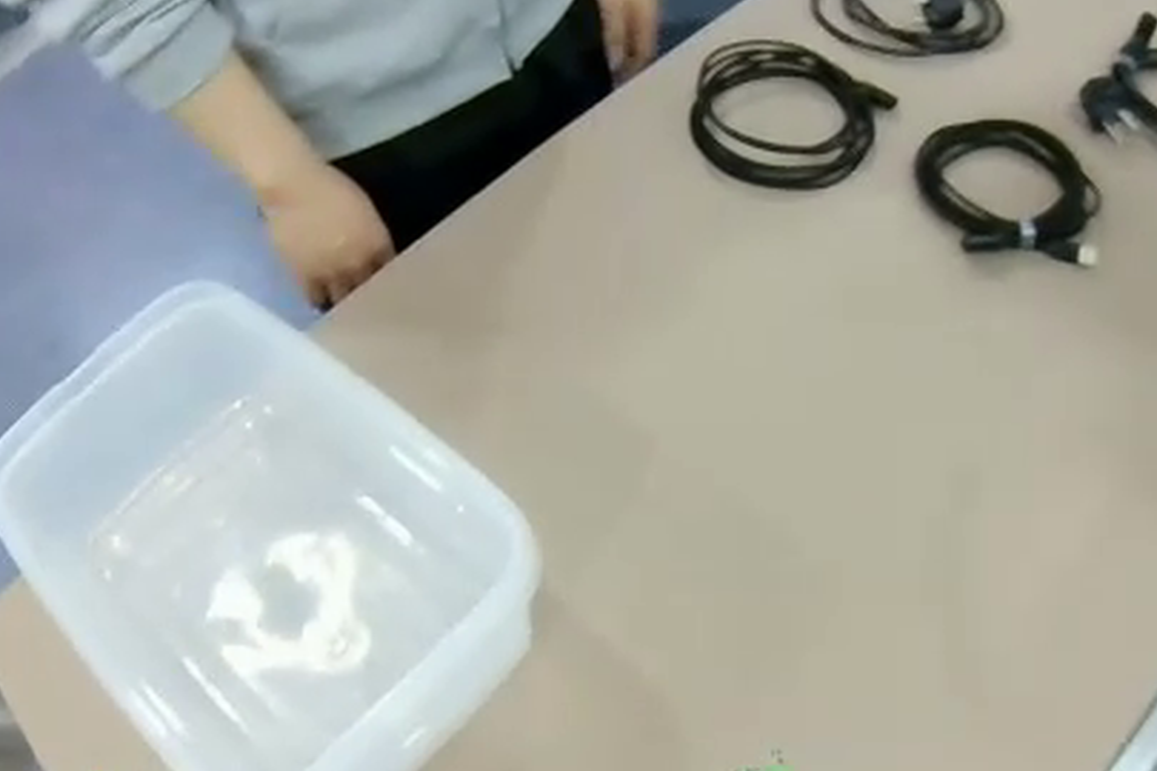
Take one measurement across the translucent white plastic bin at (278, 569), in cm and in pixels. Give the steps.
Real size ≈ 21.3 cm
Edges: (115, 698), (402, 411)
Size in pixels = √((402 − 115)² + (698 − 411)²) = 406 px
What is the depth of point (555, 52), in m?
0.866
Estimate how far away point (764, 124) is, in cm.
75.1
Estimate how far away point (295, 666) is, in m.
0.615
